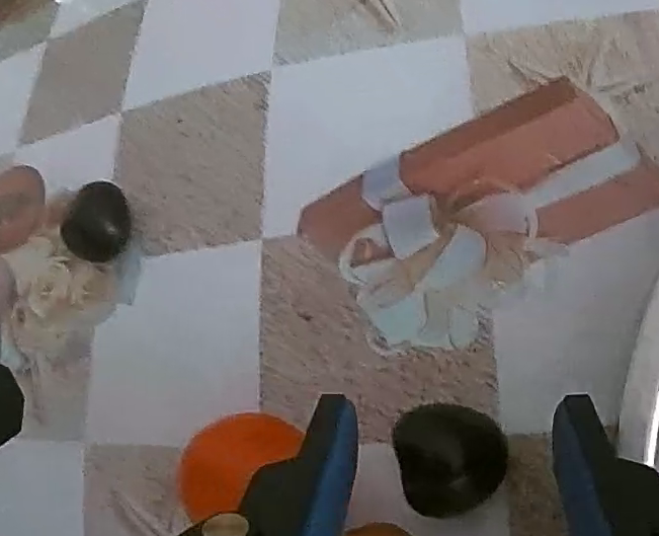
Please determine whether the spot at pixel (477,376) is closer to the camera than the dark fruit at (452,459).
no

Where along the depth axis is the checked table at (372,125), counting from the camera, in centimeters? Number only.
18.7

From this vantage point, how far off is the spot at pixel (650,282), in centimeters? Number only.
14.2

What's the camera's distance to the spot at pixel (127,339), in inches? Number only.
7.8

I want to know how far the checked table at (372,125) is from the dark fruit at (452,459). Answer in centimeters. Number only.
10.5

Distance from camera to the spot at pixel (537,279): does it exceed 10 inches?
no

